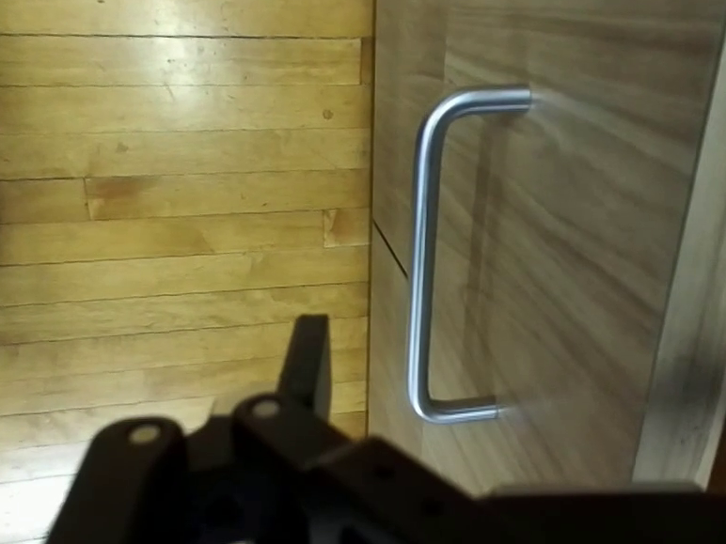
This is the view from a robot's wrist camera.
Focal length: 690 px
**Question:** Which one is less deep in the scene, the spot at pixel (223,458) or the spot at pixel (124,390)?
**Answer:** The spot at pixel (223,458).

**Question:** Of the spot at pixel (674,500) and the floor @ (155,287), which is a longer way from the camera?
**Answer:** The floor @ (155,287).

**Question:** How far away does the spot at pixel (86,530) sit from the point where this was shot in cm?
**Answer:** 9.0 centimetres.

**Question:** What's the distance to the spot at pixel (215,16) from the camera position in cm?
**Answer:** 84.0 centimetres.

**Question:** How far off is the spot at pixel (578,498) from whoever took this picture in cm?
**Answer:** 9.6 centimetres.

